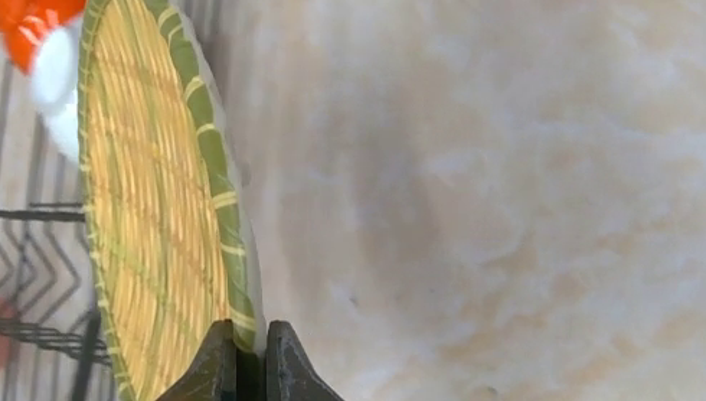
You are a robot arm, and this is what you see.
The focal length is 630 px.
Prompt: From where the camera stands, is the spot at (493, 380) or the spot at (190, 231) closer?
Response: The spot at (190, 231).

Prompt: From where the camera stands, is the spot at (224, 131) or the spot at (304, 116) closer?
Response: The spot at (224, 131).

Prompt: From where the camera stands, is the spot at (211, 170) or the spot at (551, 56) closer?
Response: The spot at (211, 170).

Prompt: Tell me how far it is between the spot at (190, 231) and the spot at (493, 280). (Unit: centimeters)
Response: 15.3 cm.

